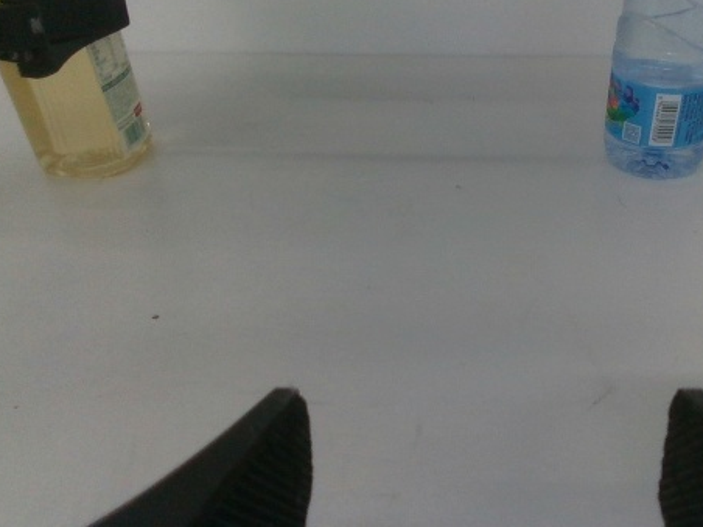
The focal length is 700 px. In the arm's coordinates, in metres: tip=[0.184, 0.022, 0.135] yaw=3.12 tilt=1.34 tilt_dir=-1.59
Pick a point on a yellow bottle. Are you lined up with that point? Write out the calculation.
Yellow bottle: pixel (81, 115)
Where the gripper would land if lowered straight down: below the image
Offset right in the image ~ -0.230 m
Offset up in the image ~ 0.310 m
Image right, in the arm's axes = (cos(yaw), sin(yaw)) = (cos(3.12), sin(3.12)) = (-1.000, 0.022)
Image up, in the arm's axes = (-sin(yaw), cos(yaw)) = (-0.022, -1.000)
Move = offset right * image right + offset up * image up = -0.230 * (-1.000, 0.022) + 0.310 * (-0.022, -1.000) = (0.223, -0.315) m
Target = tip + move = (0.184, 0.022) + (0.223, -0.315) = (0.407, -0.293) m
Distance to move = sqrt(0.223**2 + (-0.315)**2) = 0.386 m
Lined up (within 0.02 m)? 0.386 >= 0.02, so no
